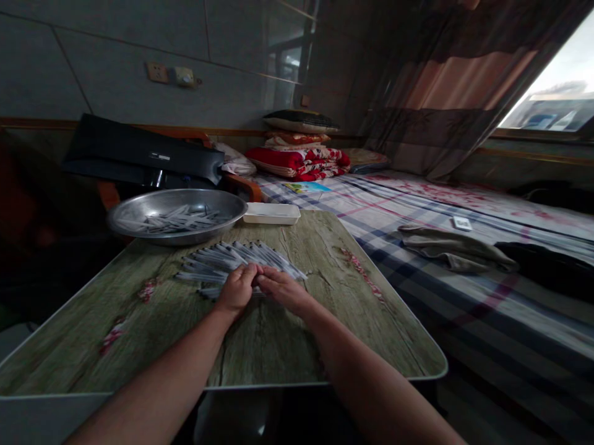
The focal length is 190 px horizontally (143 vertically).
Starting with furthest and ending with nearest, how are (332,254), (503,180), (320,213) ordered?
(503,180) → (320,213) → (332,254)

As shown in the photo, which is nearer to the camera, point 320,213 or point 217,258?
point 217,258

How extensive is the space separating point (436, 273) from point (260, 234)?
0.54 metres

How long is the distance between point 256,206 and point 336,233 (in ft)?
1.10

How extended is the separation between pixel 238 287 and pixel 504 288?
730 millimetres

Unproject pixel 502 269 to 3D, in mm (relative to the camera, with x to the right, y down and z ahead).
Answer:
(619, 188, 668)

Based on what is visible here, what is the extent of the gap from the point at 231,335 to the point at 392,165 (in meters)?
2.20

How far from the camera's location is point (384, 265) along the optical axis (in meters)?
0.67

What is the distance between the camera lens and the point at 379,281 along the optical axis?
502 mm

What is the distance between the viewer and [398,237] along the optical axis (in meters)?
0.78

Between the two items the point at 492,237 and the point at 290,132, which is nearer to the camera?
the point at 492,237

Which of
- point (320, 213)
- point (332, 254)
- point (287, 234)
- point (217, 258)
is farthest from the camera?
point (320, 213)

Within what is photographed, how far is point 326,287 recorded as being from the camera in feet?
1.51

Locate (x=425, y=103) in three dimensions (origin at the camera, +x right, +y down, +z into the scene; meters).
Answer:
(1.055, -1.319, 1.706)

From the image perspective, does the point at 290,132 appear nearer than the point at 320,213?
No

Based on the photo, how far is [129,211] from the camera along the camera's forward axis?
0.52 meters

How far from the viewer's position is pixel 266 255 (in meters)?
0.50

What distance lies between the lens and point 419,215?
101.5 cm

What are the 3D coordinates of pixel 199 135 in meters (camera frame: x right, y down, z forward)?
(-0.630, -0.745, 1.156)

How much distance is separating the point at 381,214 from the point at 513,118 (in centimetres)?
432.4

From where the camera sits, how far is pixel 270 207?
75.3 cm

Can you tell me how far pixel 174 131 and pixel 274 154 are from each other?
0.61 metres

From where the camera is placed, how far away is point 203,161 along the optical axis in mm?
1055
